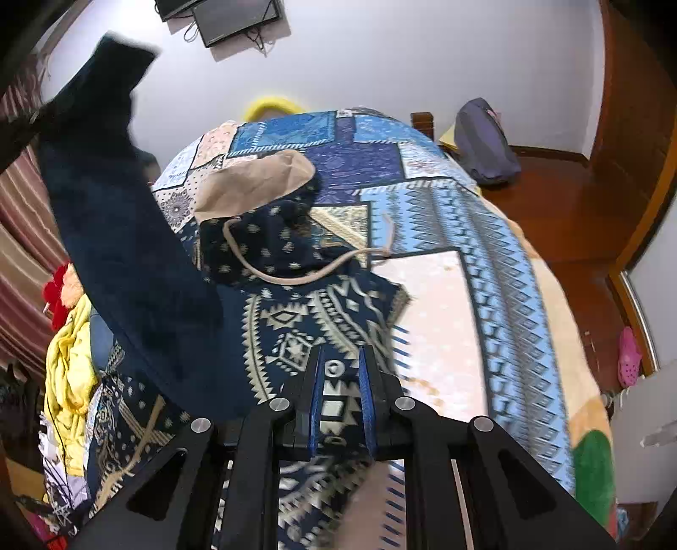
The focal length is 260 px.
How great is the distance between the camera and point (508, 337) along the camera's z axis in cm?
18.3

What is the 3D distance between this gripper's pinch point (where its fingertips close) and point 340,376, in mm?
16

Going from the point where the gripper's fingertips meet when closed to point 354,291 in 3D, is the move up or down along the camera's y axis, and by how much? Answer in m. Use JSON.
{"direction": "up", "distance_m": 0.032}

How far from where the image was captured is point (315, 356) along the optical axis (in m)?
0.107

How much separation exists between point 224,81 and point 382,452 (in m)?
1.557

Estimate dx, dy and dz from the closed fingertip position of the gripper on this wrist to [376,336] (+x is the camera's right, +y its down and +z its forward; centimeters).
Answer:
(2.5, 0.1, 5.8)

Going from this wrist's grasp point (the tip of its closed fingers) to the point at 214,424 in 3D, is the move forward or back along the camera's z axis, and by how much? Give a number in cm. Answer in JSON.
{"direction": "back", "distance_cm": 6.5}

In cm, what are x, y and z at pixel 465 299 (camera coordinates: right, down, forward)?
(11.1, 1.2, 21.3)

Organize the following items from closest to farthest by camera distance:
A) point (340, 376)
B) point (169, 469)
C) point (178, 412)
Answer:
point (169, 469) < point (340, 376) < point (178, 412)

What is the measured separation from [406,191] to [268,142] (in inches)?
14.98

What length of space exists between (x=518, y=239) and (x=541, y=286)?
0.223 ft

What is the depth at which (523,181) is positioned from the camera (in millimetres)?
1090

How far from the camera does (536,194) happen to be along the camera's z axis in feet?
3.353

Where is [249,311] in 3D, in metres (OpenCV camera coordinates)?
(-0.083, 0.023, 0.226)

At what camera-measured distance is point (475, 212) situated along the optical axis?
0.286 meters

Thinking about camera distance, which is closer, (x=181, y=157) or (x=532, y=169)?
(x=181, y=157)

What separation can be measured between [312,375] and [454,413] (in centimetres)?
12.7

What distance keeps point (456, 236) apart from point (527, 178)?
4.476 feet

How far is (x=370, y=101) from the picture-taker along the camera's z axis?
43.33 inches

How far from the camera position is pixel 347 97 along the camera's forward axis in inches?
42.89

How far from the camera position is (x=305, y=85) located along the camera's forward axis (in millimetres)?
1023

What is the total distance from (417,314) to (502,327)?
0.077 metres

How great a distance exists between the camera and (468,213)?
0.946ft

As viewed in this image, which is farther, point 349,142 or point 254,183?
point 349,142

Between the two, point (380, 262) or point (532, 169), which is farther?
point (532, 169)

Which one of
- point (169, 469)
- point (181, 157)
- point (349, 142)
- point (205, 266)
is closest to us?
point (169, 469)

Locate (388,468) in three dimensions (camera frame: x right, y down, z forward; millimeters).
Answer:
(33, 129, 148)
